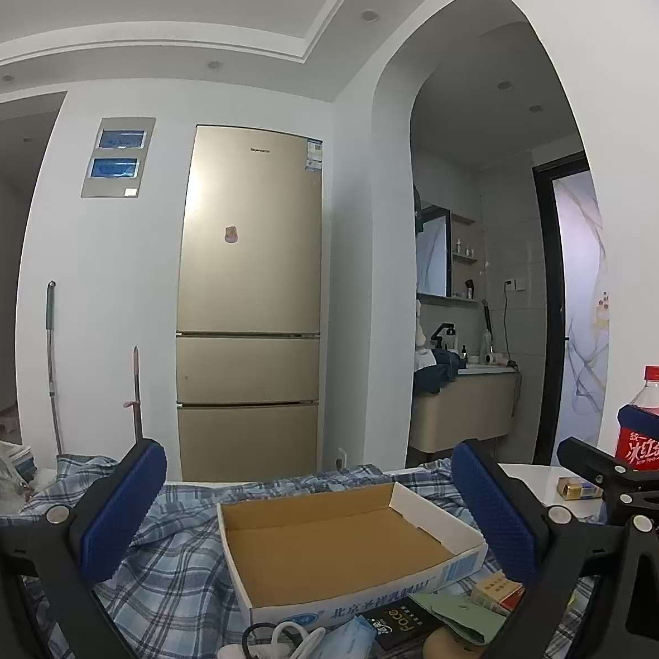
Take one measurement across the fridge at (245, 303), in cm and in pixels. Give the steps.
Actual size ≈ 51.5 cm
Edge pixels: (178, 302), (319, 305)
Size in the image = √((319 - 178)² + (305 - 302)²) = 141 px
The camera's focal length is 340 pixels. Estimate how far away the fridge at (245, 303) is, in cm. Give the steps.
Distance = focal length × actual size / size in the image = 340 × 51.5 / 141 = 124.2 cm
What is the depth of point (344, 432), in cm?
164.9
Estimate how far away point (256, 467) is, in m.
1.220
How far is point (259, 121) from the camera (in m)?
1.691
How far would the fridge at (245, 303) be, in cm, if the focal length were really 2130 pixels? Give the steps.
Distance = focal length × actual size / size in the image = 2130 × 51.5 / 141 = 778.0 cm
